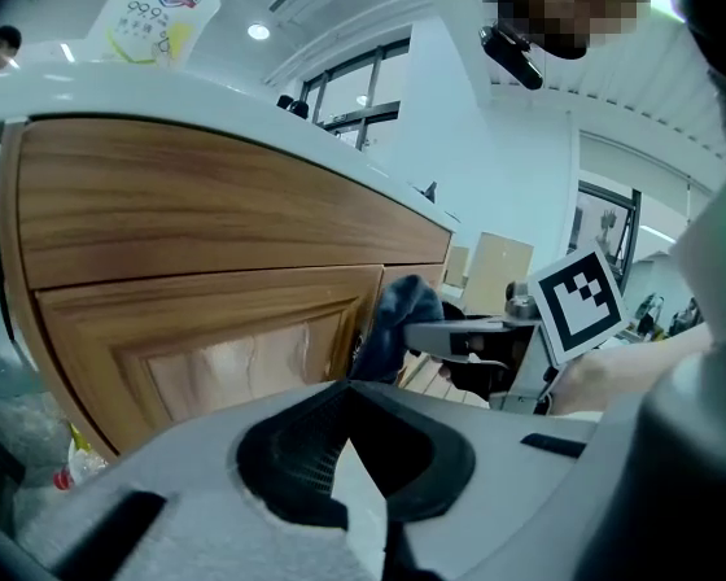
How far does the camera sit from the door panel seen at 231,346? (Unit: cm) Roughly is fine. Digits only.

12

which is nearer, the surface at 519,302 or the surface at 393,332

surface at 519,302

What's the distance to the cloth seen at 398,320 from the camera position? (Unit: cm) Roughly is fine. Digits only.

19

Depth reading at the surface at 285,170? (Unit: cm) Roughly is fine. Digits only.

10

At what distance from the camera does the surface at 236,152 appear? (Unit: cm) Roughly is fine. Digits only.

8

